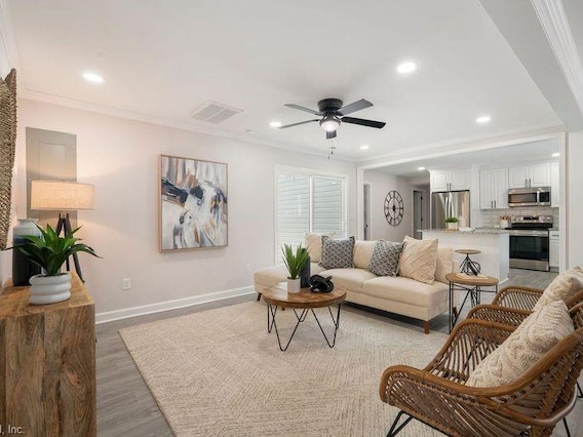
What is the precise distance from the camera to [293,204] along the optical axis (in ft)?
18.1

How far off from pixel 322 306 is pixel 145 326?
203 centimetres

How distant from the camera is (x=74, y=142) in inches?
136

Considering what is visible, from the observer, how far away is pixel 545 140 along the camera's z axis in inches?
159

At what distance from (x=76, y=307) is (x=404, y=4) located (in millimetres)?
2362

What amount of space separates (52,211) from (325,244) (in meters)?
3.20

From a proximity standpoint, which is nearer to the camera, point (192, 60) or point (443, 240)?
point (192, 60)

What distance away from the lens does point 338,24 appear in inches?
79.7

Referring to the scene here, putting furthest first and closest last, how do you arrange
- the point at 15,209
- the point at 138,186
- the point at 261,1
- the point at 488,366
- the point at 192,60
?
the point at 138,186 → the point at 15,209 → the point at 192,60 → the point at 261,1 → the point at 488,366

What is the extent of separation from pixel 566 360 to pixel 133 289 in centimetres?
402

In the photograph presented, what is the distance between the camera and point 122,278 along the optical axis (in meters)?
3.73

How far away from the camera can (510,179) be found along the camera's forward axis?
21.9ft

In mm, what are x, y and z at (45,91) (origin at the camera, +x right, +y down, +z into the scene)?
(-2502, -1294, 3225)

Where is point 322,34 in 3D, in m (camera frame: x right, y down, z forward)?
(0.22, -1.29, 2.14)

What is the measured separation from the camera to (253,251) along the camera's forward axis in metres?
4.88

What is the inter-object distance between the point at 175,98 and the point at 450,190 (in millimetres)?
6328

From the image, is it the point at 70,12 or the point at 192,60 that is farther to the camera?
the point at 192,60

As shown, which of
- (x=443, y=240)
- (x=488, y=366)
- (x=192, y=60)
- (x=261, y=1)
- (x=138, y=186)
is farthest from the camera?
(x=443, y=240)

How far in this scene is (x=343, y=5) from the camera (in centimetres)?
185

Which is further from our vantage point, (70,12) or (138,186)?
(138,186)

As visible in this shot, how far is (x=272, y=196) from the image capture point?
5123mm

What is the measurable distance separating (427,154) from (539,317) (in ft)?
15.2

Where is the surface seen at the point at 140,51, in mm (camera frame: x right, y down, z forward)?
(-1177, -1303, 2436)
